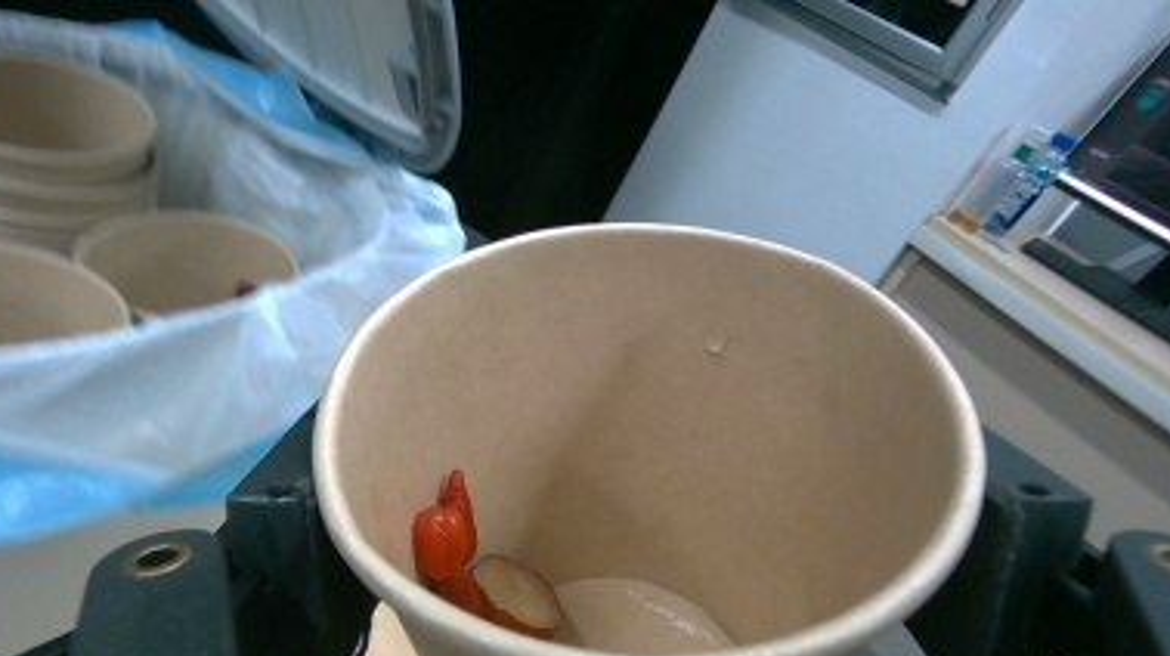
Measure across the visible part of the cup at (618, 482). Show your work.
Real size ≈ 6.6 cm
Edge pixels: (317, 482), (979, 482)
Size in pixels = 979 - 317 = 662 px
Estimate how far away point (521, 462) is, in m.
0.132
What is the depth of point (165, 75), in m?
0.301
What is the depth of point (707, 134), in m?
1.590
